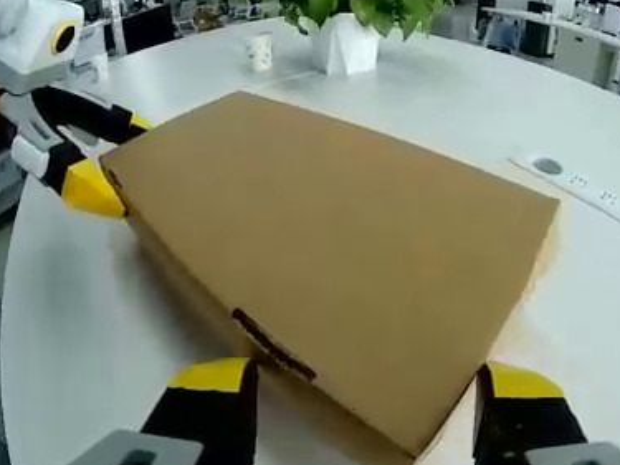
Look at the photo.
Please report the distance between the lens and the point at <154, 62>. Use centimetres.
99.3

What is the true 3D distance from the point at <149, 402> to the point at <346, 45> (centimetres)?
64.0

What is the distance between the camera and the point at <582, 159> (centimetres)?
35.1

